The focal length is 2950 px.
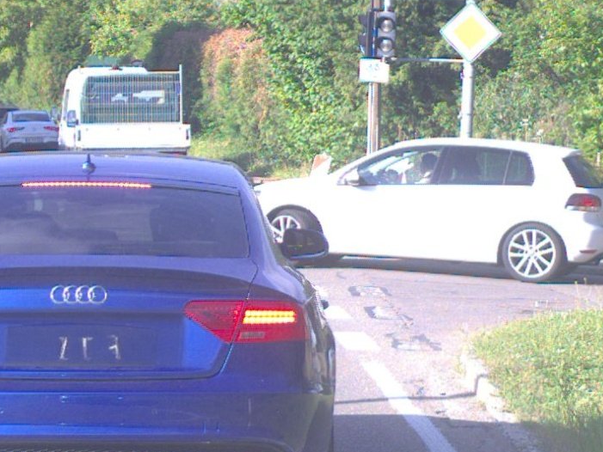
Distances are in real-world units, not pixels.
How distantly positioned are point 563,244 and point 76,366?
20.9 m

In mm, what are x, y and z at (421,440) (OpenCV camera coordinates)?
(583, 1035, 14359)

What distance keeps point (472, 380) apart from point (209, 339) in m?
8.21

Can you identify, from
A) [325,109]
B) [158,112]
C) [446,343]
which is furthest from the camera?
[325,109]

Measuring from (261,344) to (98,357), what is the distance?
0.54 metres

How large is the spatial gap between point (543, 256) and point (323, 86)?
36824 millimetres

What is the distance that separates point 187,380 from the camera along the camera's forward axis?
9.83m

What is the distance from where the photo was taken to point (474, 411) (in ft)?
53.1

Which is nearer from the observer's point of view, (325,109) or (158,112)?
(158,112)

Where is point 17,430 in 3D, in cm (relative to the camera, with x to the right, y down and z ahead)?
(-93, 67, 972)

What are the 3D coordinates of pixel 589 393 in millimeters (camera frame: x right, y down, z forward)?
(1597, 919, 16326)

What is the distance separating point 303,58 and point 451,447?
2171 inches

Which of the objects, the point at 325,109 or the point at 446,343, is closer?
the point at 446,343

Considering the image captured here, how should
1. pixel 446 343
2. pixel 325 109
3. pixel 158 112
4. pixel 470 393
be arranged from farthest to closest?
pixel 325 109
pixel 158 112
pixel 446 343
pixel 470 393

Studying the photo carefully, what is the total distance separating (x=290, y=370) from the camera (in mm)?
9959

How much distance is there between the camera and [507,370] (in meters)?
17.3

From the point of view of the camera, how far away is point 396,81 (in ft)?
195

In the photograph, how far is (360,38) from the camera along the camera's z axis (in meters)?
61.0

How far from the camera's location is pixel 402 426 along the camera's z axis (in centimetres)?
1507

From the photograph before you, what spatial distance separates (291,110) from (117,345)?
66.2 m

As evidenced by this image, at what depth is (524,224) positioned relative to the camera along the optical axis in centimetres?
3069

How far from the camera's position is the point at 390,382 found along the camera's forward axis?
17518mm

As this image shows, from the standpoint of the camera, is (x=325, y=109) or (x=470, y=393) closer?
(x=470, y=393)
